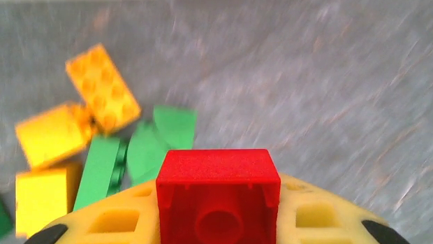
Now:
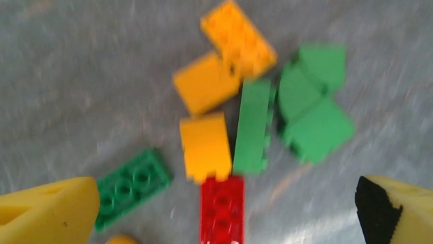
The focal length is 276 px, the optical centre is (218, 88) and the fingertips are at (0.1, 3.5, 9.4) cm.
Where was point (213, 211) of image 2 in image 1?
out of view
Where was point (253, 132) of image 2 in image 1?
[95, 191]
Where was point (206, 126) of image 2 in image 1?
[44, 182]
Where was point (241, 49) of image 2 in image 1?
[106, 99]
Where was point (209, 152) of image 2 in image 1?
[44, 210]
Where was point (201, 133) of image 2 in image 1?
[38, 189]
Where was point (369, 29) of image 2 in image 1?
[235, 90]
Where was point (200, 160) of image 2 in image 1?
[34, 217]
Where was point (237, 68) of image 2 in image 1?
[100, 117]
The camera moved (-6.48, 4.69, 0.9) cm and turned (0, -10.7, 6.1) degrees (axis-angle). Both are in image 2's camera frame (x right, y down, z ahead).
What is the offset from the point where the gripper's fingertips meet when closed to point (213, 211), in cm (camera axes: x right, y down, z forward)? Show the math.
Match in image 1: out of view, so can't triangulate
Estimated depth ≈ 19.6 cm
Right of the camera = (x − centre x) × depth / focal length = (213 − 218) × 19.6 / 276 = -0.4 cm
Down from the camera = (y − centre y) × depth / focal length = (211 − 88) × 19.6 / 276 = 8.7 cm
From the fingertips = (right, down, depth) − fingertips = (-0.4, 8.7, 19.6) − (0.1, 3.5, 9.4) = (-0.5, 5.2, 10.2) cm
Between the fingers? no
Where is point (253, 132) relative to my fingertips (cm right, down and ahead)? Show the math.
Match in image 1: (95, 191)
Lens distortion: small
Corrected for the turn = (95, 191) rotated by (0, 10.7, -6.1) degrees = (163, 194)
Disparity in x = 163 − 253 = -90 px
Pixels from centre = 163 − 218 = -55 px
Depth = (focal length × move right − pixels from centre × move ahead) / disparity = (276 × (-6.48) − (-55) × 0.9) / (-90) = (-1788.48 − (-49.5)) / (-90) = -1738.98 / (-90) = 19.3 cm
Right of the camera = (x − centre x) × depth / focal length = (253 − 218) × 19.3 / 276 = 2.4 cm
Down from the camera = (y − centre y) × depth / focal length = (132 − 88) × 19.3 / 276 = 3.1 cm
From the fingertips = (right, down, depth) − fingertips = (2.4, 3.1, 19.3) − (0.1, 3.5, 9.4) = (2.3, -0.4, 9.9) cm
Between the fingers? no
